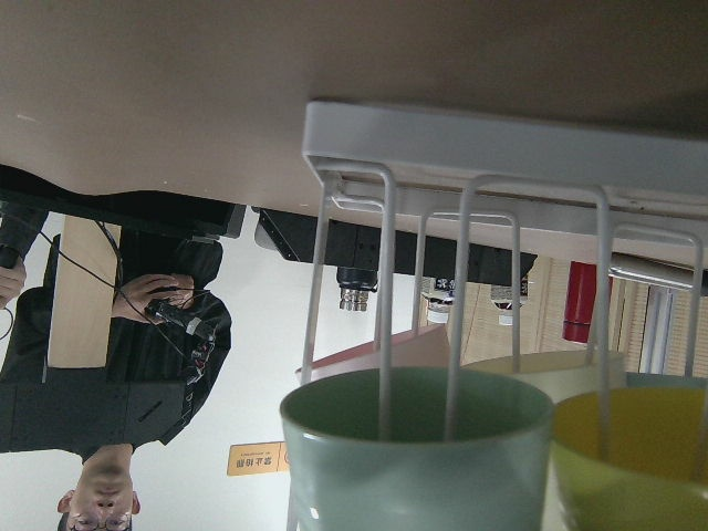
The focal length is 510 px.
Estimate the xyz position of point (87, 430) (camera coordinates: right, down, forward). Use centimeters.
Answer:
(-49.4, 30.1, 95.2)

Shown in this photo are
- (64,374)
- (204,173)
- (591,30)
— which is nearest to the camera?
(591,30)

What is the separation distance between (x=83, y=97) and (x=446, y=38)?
125 mm

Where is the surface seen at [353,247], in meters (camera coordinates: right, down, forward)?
(-0.001, -0.022, 0.540)

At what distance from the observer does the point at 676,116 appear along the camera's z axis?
12.0 cm

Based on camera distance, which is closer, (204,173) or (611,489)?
(611,489)

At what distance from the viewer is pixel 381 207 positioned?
0.239 m

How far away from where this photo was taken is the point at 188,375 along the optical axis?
3.675 feet

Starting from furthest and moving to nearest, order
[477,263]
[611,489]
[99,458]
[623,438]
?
1. [99,458]
2. [477,263]
3. [623,438]
4. [611,489]

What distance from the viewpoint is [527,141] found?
0.434 ft

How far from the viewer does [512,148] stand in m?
0.133

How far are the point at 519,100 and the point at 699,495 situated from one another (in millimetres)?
96

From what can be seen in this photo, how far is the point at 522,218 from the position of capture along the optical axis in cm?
25.4

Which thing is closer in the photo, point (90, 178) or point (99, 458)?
point (90, 178)

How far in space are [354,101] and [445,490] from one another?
9.8cm

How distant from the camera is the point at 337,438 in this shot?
12.1 cm

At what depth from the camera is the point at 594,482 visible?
0.418 ft

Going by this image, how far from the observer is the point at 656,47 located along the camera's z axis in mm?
88

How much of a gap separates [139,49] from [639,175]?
126 mm

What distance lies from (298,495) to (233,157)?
156mm

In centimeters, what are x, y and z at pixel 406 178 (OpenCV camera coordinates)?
(2.4, -4.1, 23.6)

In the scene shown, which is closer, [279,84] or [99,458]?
[279,84]

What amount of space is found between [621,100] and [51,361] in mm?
1025
